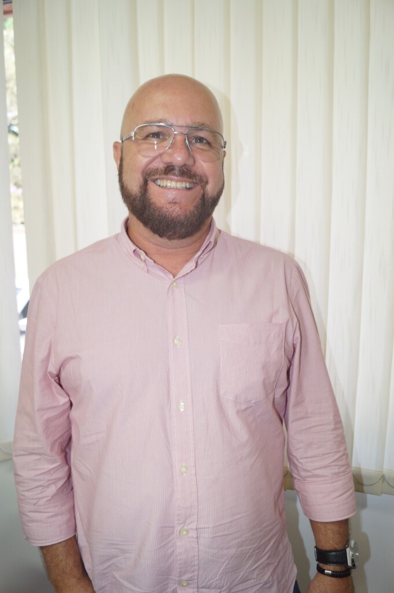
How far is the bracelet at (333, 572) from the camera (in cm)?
75.0
